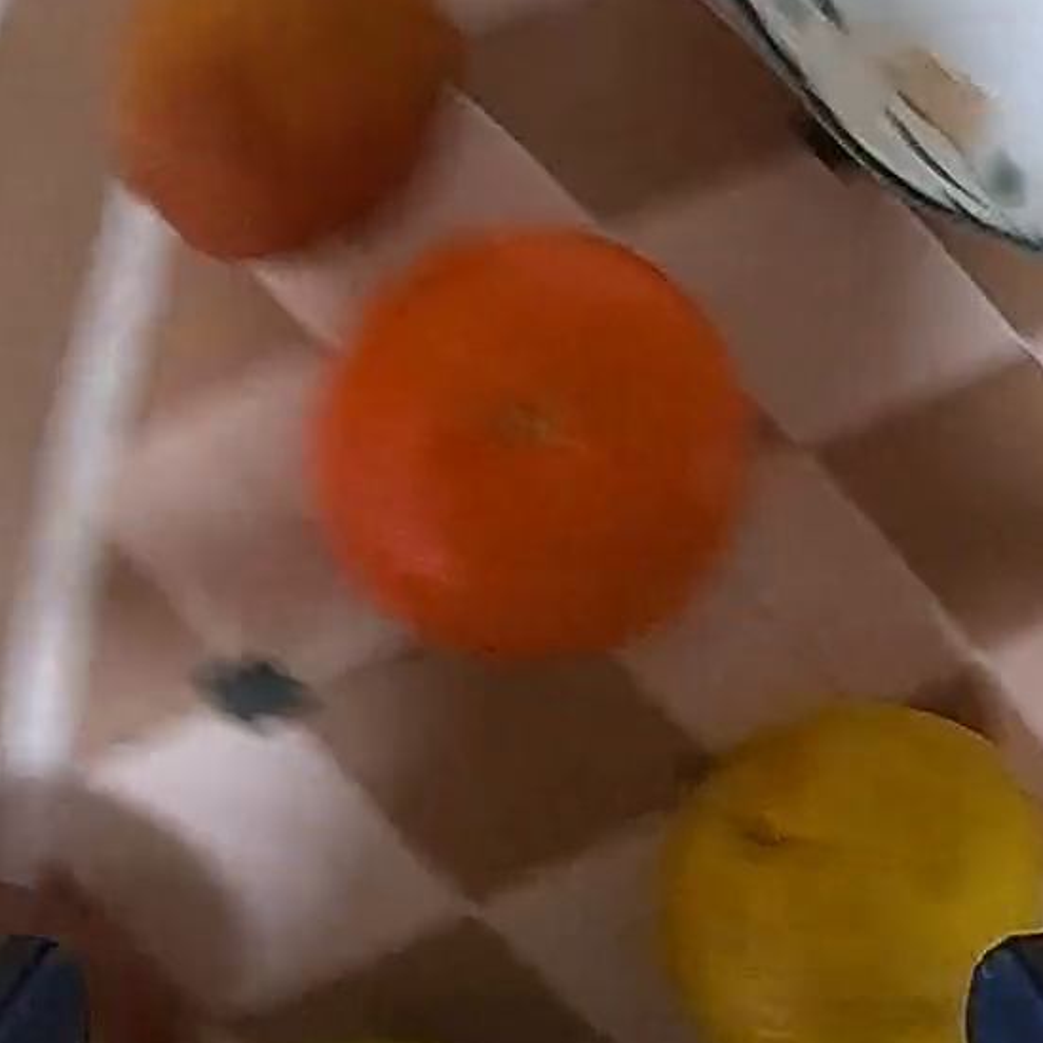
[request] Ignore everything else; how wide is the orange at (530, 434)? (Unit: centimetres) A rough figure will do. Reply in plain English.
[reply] Maybe 6 cm.
